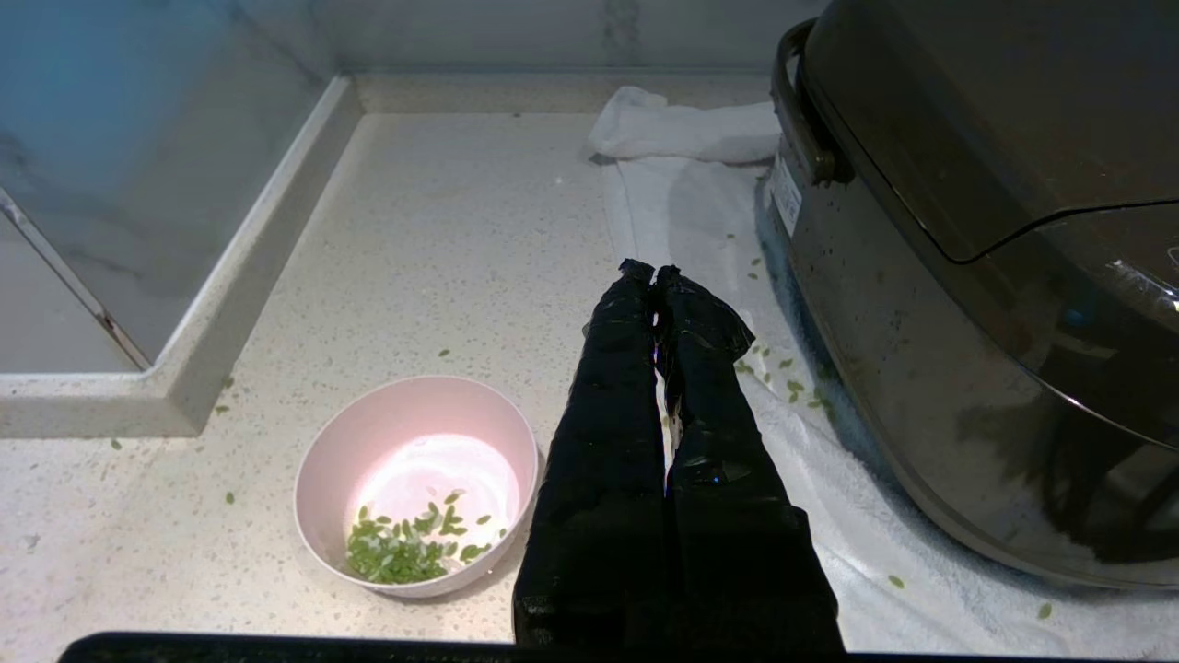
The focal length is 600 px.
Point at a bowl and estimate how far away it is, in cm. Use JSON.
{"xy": [405, 433], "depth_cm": 34.6}
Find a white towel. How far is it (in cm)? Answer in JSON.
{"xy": [700, 212], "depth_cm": 50.6}
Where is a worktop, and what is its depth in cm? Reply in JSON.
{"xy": [442, 239], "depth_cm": 48.7}
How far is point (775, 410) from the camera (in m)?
0.371
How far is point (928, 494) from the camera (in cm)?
28.2
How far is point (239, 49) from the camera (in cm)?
43.0
